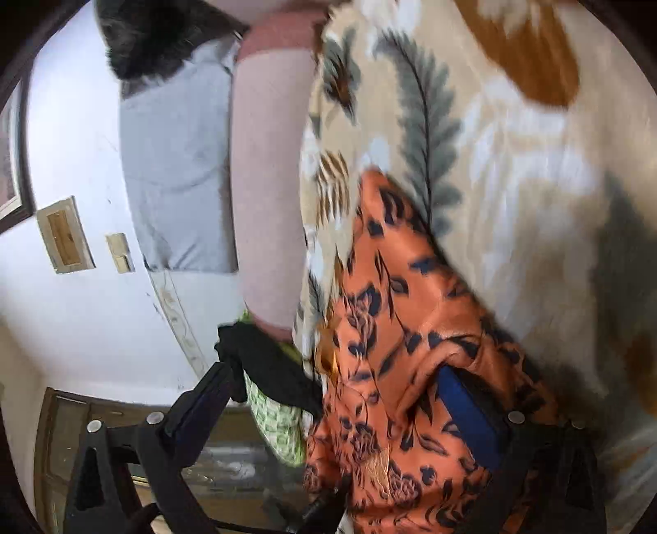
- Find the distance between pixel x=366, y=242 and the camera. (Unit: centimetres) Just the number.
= 17.9
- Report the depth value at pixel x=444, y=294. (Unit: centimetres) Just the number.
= 12.1
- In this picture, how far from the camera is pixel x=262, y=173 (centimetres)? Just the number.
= 42.0
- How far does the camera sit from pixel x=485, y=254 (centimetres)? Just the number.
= 10.6
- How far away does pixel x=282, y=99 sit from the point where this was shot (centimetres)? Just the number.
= 32.5
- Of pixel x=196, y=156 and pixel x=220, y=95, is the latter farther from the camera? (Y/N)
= N
